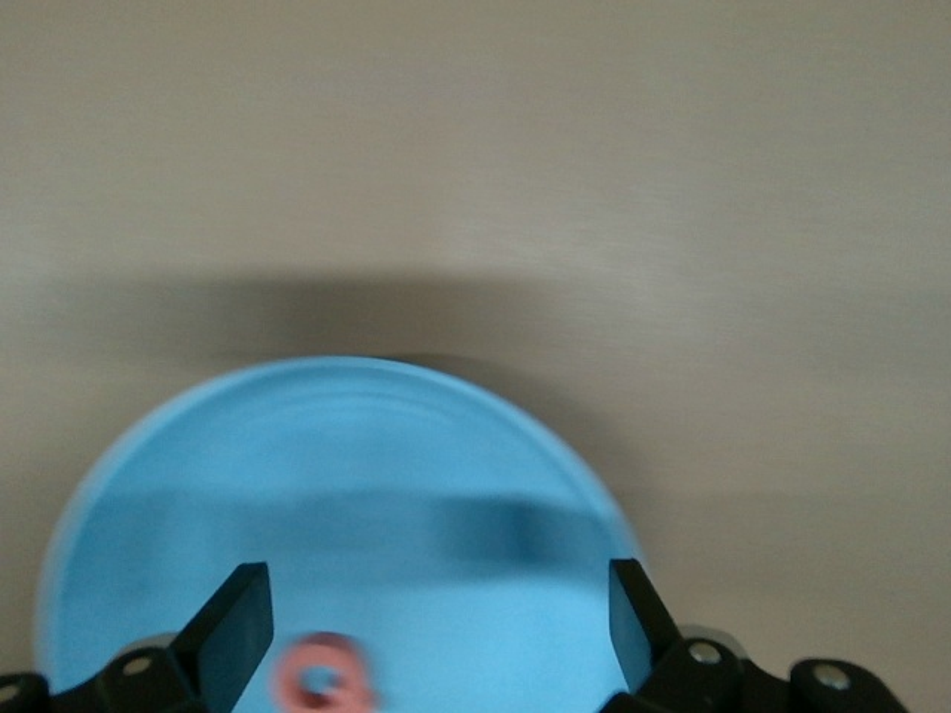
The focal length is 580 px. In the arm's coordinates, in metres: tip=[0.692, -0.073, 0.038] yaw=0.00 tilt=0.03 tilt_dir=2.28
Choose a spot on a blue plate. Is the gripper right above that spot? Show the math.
Blue plate: pixel (424, 523)
Going straight down, the gripper lands at: (449, 517)
Error right in the image ≈ -0.008 m
Error up in the image ≈ -0.002 m
Image right, in the arm's axes = (cos(yaw), sin(yaw)) = (cos(0.00), sin(0.00)) = (1.000, 0.000)
Image up, in the arm's axes = (-sin(yaw), cos(yaw)) = (0.000, 1.000)
Move = error right × image right + error up × image up = -0.008 × (1.000, 0.000) + (-0.002) × (0.000, 1.000) = (-0.008, -0.002) m
New position = tip + move = (0.692, -0.073) + (-0.008, -0.002) = (0.684, -0.075) m
Length of the move = √((-0.008)² + (-0.002)²) = 0.008 m
Lined up (within 0.02 m)? 0.008 < 0.02, so yes
